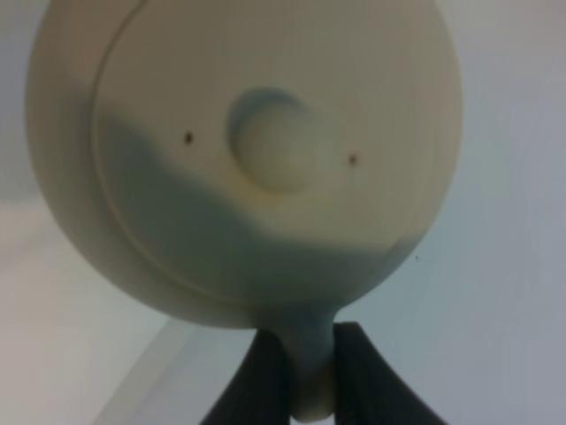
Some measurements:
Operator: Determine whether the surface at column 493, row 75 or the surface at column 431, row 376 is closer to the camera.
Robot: The surface at column 493, row 75
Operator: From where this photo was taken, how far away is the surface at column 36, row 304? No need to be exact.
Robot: Roughly 26 centimetres
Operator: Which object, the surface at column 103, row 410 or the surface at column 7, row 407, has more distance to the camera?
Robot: The surface at column 103, row 410
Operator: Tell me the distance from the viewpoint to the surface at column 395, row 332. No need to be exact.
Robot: Roughly 31 centimetres
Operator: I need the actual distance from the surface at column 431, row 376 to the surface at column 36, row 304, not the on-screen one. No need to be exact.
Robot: Roughly 22 centimetres
